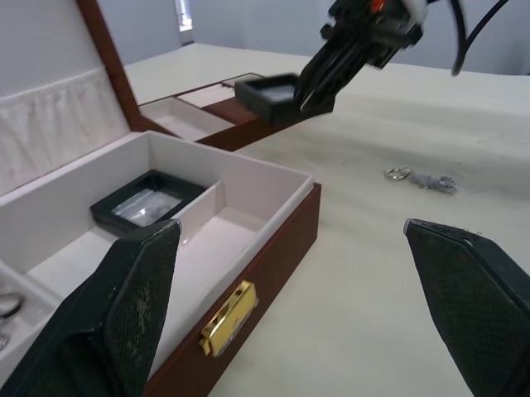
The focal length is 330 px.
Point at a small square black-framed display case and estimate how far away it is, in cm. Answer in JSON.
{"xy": [157, 194], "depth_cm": 30.0}
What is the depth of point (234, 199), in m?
0.27
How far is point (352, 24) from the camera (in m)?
0.25
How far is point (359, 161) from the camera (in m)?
0.35
